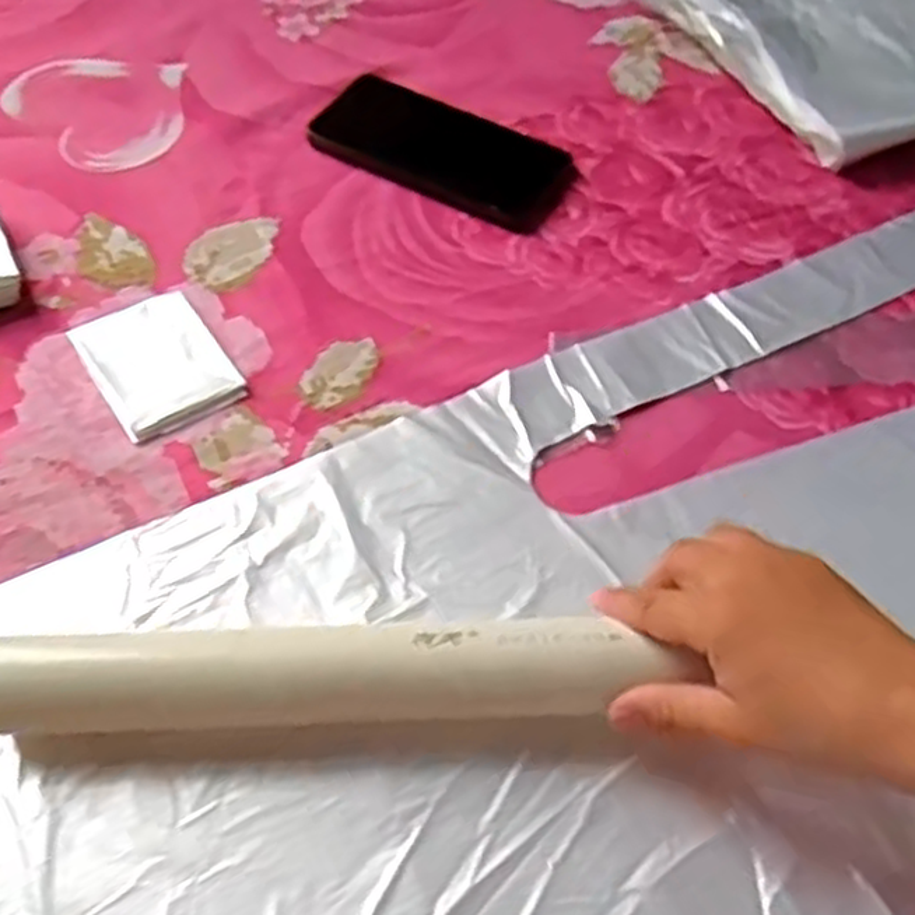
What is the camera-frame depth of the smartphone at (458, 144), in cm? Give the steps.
Edges: (325, 107), (561, 201)
True size parallel to the image plane ≈ 16.6 cm
Size in the image = √((561 - 325)² + (201 - 107)²) = 254 px
Focal length ≈ 930 px
Distance = focal length × true size / size in the image = 930 × 16.6 / 254 = 60.8 cm
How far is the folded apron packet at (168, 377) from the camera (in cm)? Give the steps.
Edges: (125, 307), (189, 422)
True size parallel to the image plane ≈ 6.9 cm
Size in the image = √((189 - 125)² + (422 - 307)²) = 132 px
Distance = focal length × true size / size in the image = 930 × 6.9 / 132 = 48.6 cm
